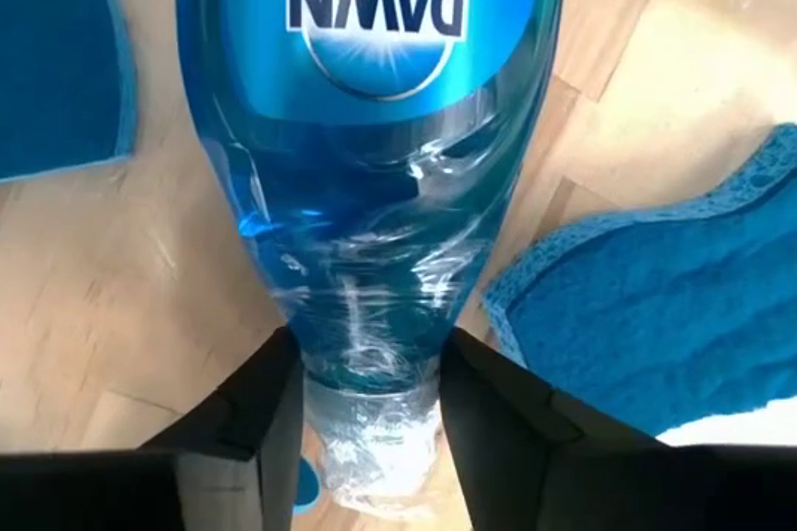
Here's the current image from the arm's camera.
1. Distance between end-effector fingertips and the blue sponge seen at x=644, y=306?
Roughly 2.9 in
